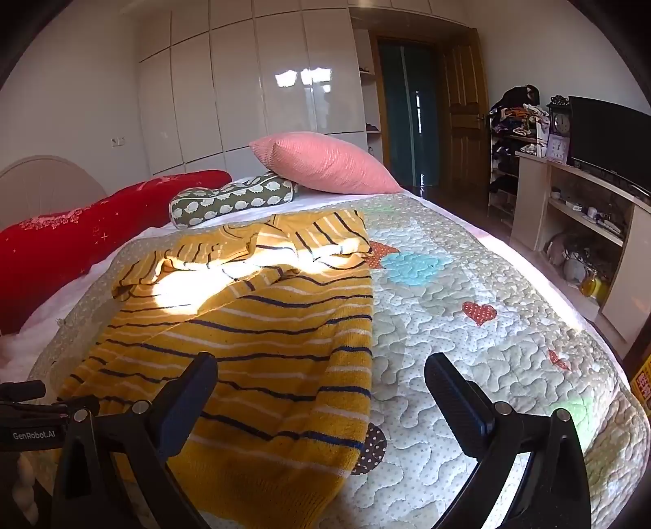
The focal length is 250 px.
Pixel <125, 159> has a depth from the camera of 1.521 meters.
The direct distance between pixel <370, 267> and pixel <470, 127> works out to 2.668 meters.
Seen from the camera, pixel <366, 395> lies at a depth of 0.163 meters.
